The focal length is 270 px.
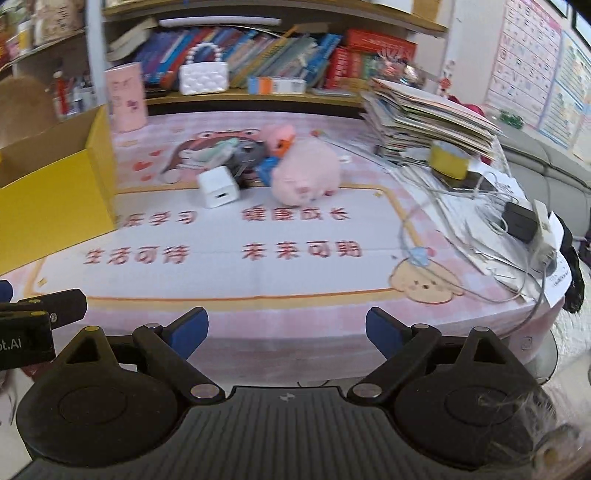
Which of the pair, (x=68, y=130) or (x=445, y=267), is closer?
(x=445, y=267)

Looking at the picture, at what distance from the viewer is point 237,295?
26.1 centimetres

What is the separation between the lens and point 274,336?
0.234 meters

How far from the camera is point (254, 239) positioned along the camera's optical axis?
0.315 m

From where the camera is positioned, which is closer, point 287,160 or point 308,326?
point 308,326

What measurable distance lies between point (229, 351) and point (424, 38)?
40.78 inches

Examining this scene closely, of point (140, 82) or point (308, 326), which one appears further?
point (140, 82)

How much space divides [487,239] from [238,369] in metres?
0.385

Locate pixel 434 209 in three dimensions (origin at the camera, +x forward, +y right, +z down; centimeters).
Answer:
(38.9, 23.6, -5.6)

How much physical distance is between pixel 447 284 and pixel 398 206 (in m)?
0.147

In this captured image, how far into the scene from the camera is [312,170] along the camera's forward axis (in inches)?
12.90

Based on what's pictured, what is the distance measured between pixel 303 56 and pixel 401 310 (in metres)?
0.684

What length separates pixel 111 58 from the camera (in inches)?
19.96

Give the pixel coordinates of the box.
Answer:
(55, 195)

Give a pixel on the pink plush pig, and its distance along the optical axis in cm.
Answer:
(304, 177), 32.2 cm

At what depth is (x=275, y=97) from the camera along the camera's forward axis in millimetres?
636

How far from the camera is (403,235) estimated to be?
1.123ft

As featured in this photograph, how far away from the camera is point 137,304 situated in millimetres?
241

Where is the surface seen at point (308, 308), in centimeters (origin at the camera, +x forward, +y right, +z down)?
(25.7, 2.3, 6.0)
